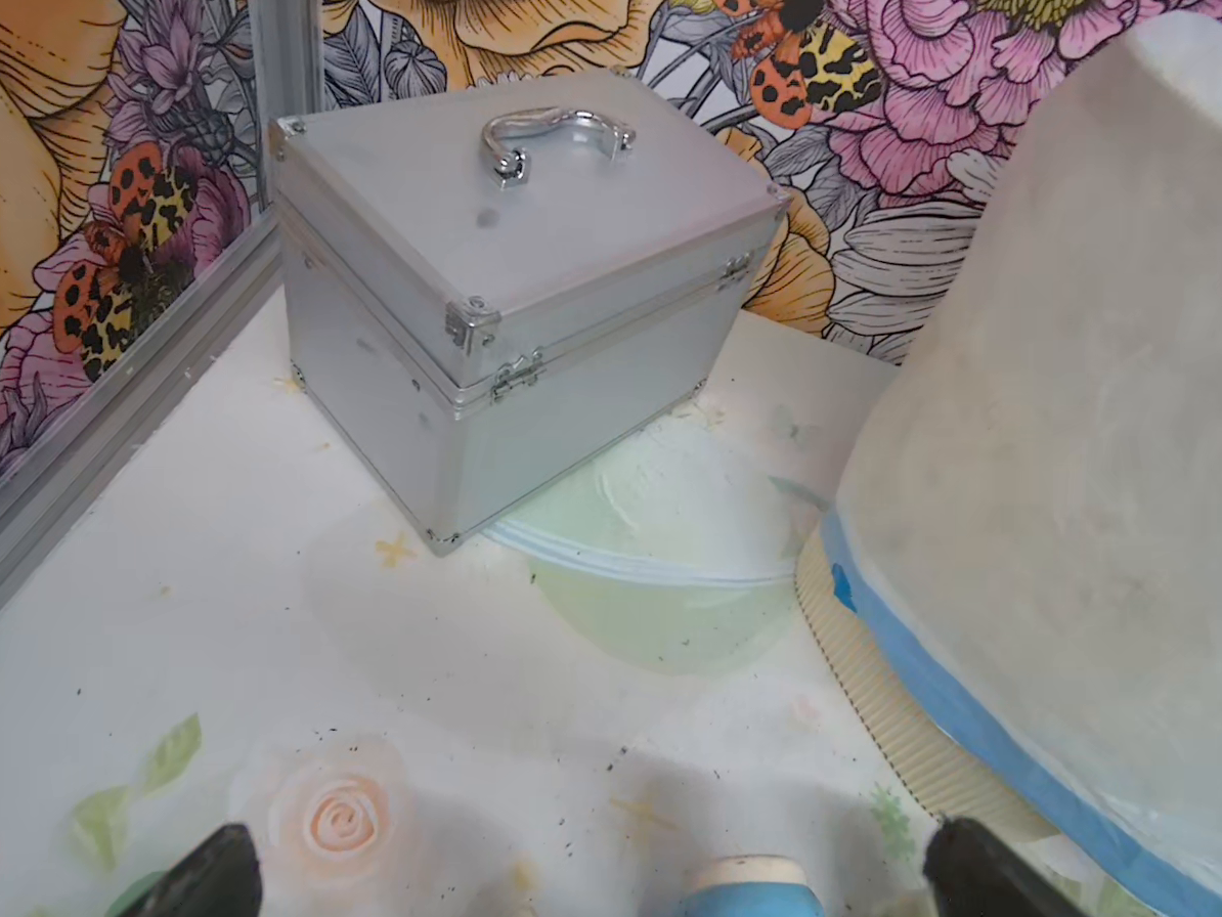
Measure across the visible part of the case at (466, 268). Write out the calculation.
True size: about 28.1 cm
Edge pixels: (302, 376), (692, 122)
Apparent size = sqrt((692 - 302)^2 + (376 - 122)^2) = 465 px
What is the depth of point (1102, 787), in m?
0.273
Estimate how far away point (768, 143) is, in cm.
53.8
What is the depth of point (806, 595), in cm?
43.3
